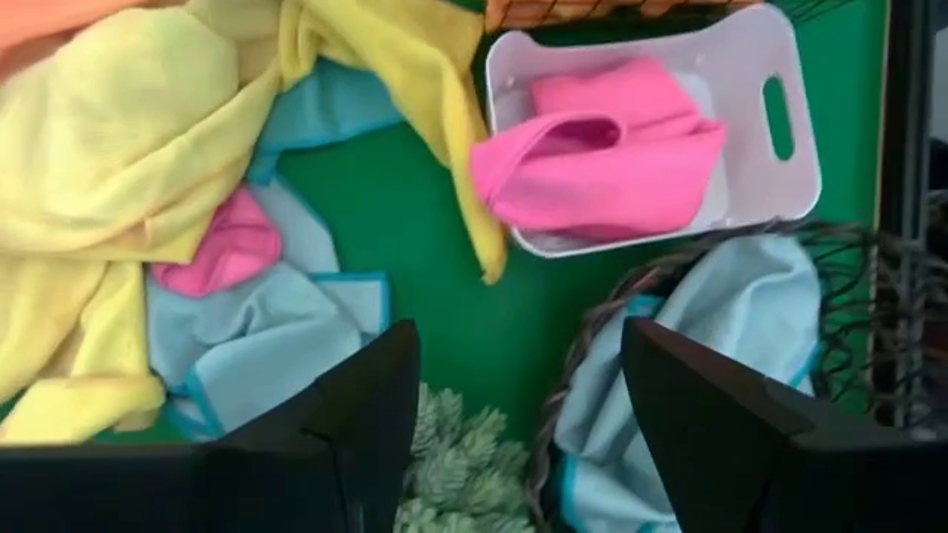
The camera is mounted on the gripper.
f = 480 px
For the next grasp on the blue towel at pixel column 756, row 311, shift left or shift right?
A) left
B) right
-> B) right
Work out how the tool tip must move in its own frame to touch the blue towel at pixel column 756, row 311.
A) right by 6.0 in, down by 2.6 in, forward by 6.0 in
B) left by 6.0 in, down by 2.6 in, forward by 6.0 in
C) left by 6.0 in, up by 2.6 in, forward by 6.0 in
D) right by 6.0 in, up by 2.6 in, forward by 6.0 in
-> A) right by 6.0 in, down by 2.6 in, forward by 6.0 in
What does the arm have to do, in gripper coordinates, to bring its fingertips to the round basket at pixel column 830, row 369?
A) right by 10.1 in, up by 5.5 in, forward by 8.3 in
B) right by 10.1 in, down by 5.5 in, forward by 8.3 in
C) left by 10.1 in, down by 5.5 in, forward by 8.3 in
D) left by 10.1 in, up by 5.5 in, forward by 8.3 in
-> B) right by 10.1 in, down by 5.5 in, forward by 8.3 in
